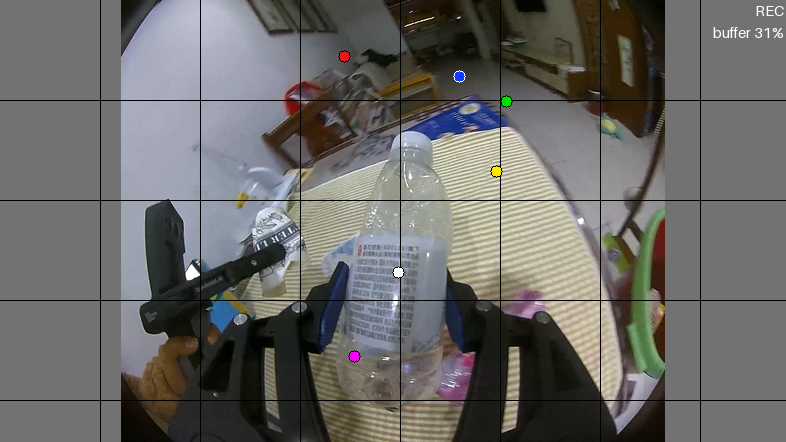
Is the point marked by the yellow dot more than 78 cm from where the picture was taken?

no

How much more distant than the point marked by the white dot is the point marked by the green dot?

about 176.9 cm

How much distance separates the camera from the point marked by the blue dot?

about 288.8 cm

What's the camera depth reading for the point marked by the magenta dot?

about 8.8 cm

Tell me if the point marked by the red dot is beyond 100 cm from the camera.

yes

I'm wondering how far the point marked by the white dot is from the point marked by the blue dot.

about 383.8 cm

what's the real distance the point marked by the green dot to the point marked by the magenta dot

about 259.0 cm

